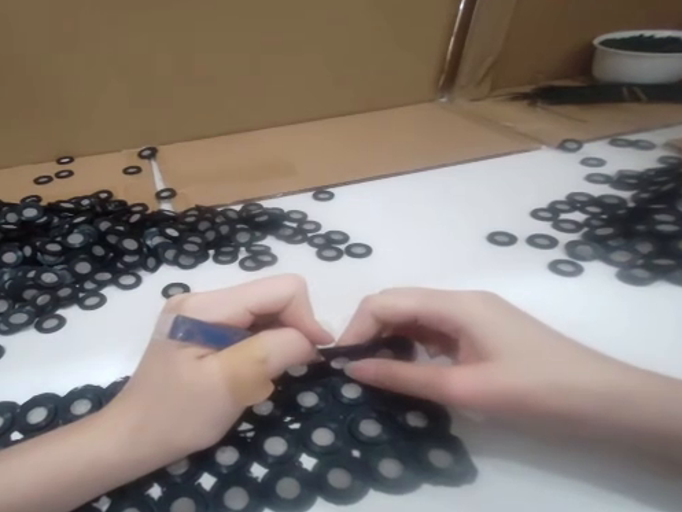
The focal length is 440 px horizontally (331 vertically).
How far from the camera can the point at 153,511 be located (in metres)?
0.158

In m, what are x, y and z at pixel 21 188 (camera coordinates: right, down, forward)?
(-0.308, -0.088, 0.377)

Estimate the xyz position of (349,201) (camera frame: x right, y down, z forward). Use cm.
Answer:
(0.4, -5.9, 38.1)

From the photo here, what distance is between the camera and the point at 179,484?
0.169 m

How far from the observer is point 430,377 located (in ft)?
0.608

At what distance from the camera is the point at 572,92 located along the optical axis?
563 millimetres

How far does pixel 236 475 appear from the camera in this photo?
17.6 cm

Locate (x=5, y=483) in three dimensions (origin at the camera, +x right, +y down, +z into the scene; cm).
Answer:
(-11.3, 10.3, 12.1)

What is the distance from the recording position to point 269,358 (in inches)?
6.15

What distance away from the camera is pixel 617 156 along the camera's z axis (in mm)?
452

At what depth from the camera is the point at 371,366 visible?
213 millimetres

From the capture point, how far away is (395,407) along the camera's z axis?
0.213 m

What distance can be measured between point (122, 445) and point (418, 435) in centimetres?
13.1
